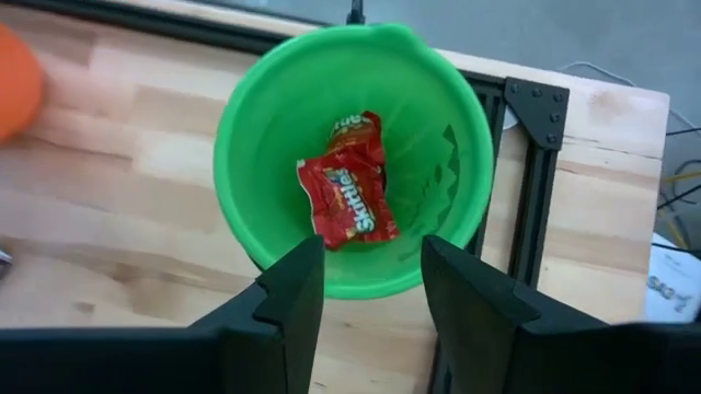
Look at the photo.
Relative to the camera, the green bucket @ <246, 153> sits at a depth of 239 mm.
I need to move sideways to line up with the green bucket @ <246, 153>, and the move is 79 mm to the left.
